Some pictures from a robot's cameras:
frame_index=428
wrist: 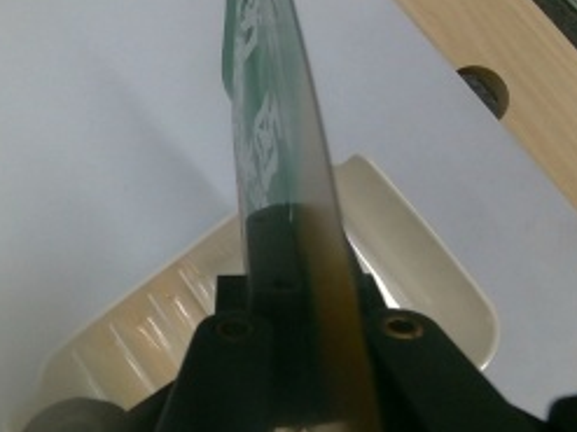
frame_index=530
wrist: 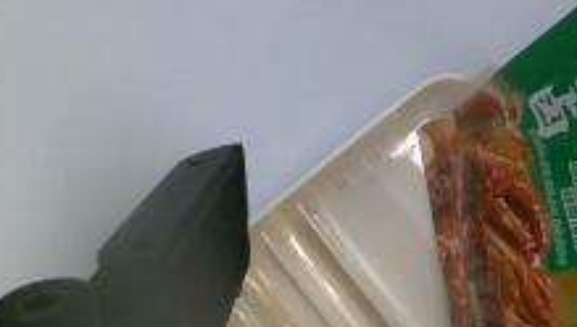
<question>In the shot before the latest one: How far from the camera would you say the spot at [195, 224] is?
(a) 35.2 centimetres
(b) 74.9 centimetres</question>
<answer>a</answer>
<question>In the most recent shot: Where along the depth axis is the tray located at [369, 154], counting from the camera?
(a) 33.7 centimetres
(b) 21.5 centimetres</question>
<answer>a</answer>
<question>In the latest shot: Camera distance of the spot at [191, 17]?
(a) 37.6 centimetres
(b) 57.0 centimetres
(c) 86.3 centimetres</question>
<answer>a</answer>
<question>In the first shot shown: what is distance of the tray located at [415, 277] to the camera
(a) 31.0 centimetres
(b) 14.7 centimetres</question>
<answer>a</answer>
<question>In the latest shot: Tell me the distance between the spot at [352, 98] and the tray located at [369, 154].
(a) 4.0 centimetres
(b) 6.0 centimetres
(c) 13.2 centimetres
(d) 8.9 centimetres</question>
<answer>a</answer>
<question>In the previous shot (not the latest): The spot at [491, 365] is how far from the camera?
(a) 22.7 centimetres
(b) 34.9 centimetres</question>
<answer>b</answer>
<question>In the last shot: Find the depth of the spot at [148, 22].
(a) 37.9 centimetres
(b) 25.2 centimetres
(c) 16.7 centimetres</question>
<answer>a</answer>
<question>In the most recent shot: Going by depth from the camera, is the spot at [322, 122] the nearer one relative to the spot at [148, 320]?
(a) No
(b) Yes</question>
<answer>a</answer>
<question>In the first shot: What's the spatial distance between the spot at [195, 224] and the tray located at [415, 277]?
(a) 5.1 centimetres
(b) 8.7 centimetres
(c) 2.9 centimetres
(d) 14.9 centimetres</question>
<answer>d</answer>
